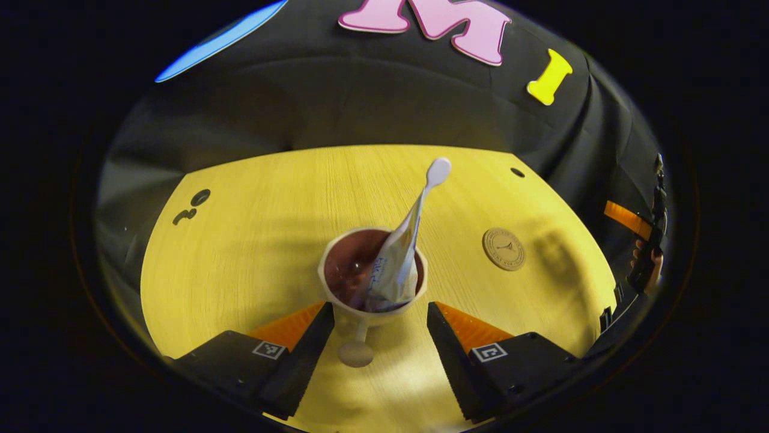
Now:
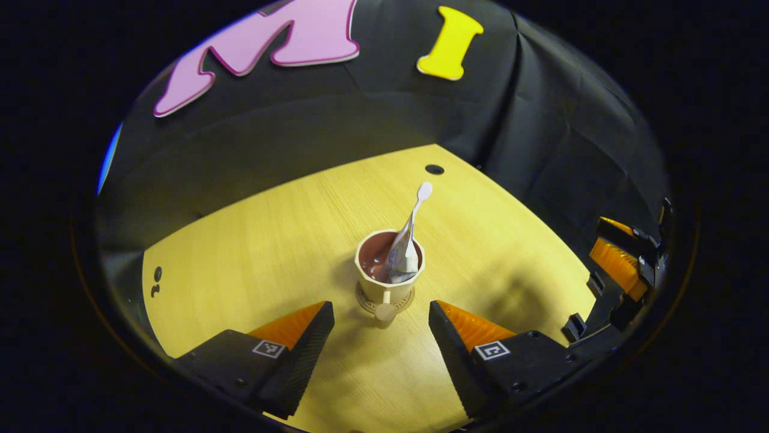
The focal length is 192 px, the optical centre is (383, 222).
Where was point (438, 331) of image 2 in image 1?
on the gripper
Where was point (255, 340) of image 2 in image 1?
on the gripper
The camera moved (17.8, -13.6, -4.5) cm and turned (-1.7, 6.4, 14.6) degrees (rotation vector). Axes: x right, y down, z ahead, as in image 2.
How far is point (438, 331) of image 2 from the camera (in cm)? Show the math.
In image 1: it moves with the camera, so can't triangulate
Estimated depth ≈ 10.8 cm
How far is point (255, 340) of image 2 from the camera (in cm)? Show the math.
In image 1: it moves with the camera, so can't triangulate
Estimated depth ≈ 6.0 cm
